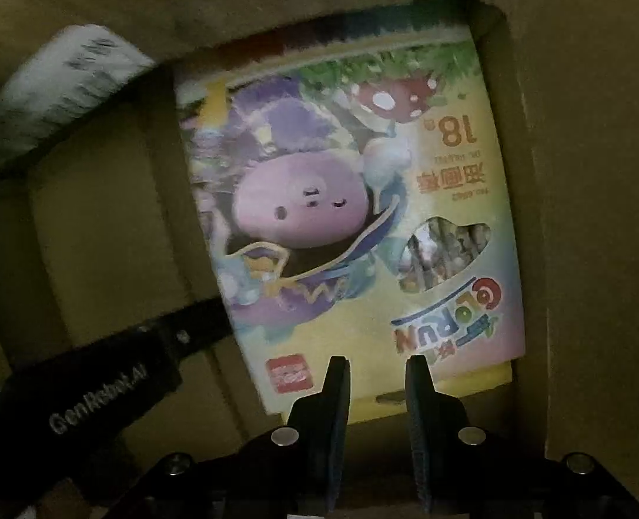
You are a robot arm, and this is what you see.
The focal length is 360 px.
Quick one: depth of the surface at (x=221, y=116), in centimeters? 14.6 cm
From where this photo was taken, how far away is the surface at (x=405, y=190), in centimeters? 14.2 cm
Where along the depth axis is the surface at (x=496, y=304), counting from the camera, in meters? 0.145 m
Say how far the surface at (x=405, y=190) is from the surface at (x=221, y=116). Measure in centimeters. 8.5 cm
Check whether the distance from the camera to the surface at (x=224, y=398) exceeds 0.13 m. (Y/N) Y
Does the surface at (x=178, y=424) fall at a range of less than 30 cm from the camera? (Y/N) Y
